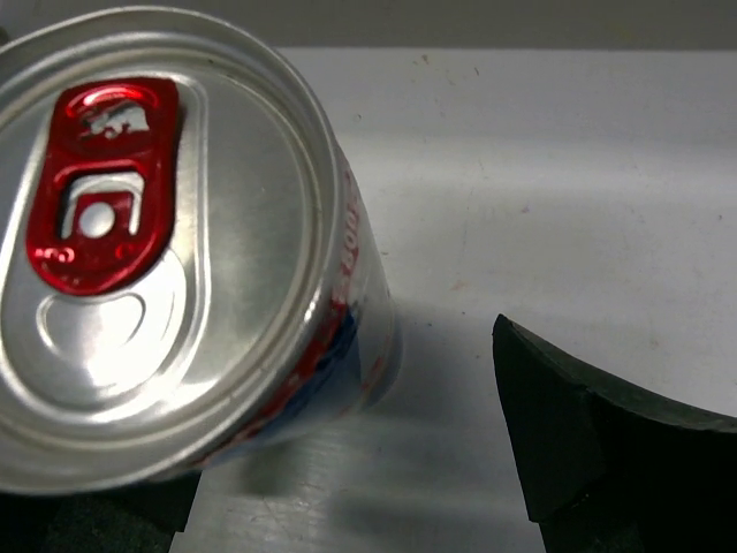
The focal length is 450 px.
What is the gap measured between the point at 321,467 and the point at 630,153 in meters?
0.17

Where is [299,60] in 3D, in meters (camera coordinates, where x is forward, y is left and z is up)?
(0.204, 0.035, 0.097)

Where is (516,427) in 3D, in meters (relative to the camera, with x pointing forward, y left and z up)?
(0.122, -0.037, -0.041)

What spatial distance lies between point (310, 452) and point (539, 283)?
0.10m

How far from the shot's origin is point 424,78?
0.20 meters

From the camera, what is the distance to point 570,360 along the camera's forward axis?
0.11 m

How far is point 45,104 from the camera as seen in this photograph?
0.09 metres

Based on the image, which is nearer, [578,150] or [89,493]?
[89,493]

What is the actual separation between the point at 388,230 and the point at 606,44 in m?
0.12

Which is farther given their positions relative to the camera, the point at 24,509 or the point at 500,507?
the point at 500,507

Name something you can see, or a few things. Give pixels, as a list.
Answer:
- silver-blue can [173,254]

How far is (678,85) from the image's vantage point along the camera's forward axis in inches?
7.23

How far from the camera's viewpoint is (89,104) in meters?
0.08

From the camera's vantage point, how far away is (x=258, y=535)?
15.5cm

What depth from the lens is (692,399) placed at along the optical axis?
0.15 meters

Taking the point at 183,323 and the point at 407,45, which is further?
the point at 407,45

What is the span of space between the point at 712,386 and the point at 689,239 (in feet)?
0.17

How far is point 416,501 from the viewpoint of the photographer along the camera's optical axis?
0.15 metres
